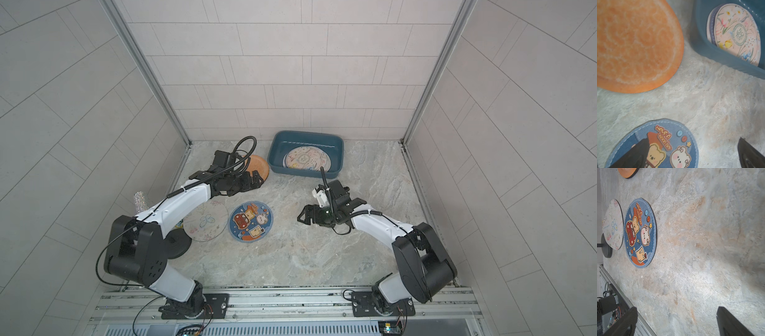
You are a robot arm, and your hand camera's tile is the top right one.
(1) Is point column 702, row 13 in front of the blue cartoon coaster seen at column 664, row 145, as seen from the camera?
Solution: no
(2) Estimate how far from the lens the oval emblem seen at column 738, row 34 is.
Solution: 26.6 centimetres
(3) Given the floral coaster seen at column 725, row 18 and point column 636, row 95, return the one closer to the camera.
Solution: point column 636, row 95
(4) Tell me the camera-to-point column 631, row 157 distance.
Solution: 7.2 centimetres
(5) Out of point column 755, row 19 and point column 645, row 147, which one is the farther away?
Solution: point column 755, row 19
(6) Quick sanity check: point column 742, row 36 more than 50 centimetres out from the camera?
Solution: no
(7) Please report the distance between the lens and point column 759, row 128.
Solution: 29.0 centimetres
